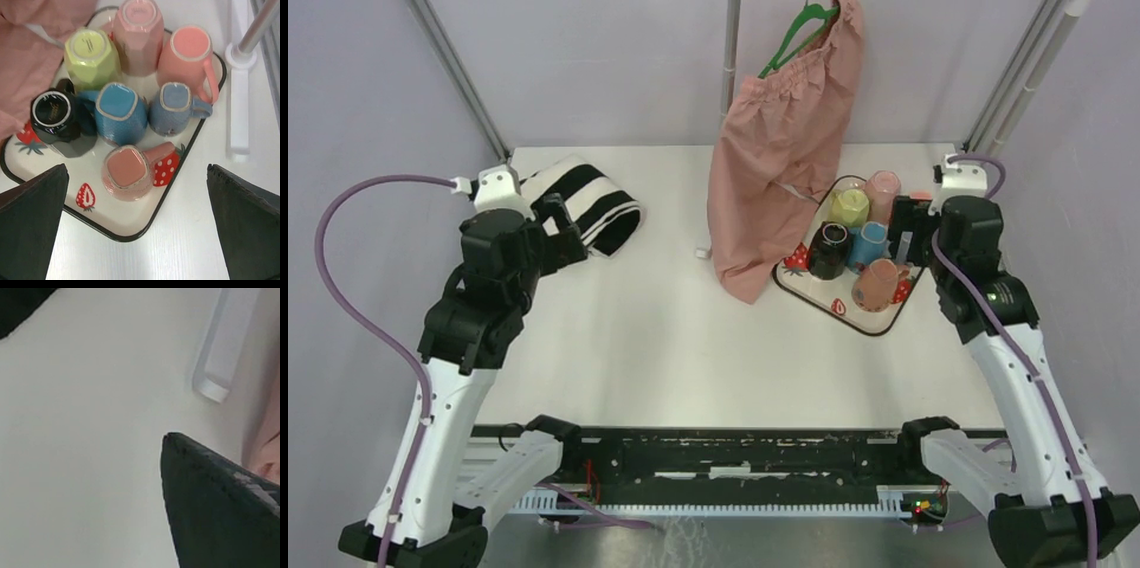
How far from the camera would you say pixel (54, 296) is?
503 mm
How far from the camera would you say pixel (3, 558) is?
437 mm
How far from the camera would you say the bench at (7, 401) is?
464 mm
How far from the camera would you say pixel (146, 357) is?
525 mm
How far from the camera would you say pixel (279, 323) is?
590 mm
